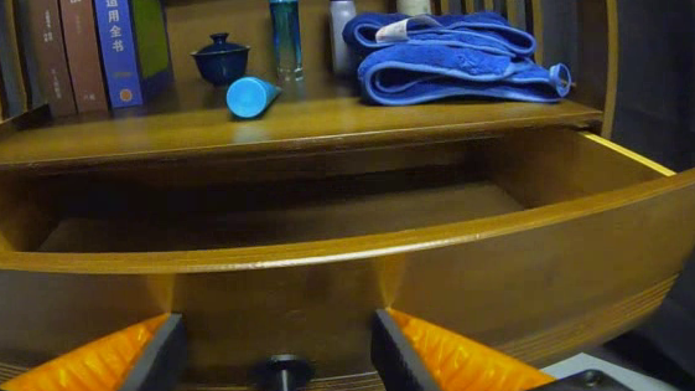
how far away is the drawer at x=465, y=277 from the camera in this shot
Use inches. Round it.
Answer:
About 6 inches.
Which is nearer to the camera, would you say: the books at x=107, y=8 or the countertop at x=268, y=129?
Answer:
The countertop.
Is it the case that the folded towel at x=451, y=56 is closer to the camera than the surface at x=242, y=324? (yes/no)
Answer:
No.
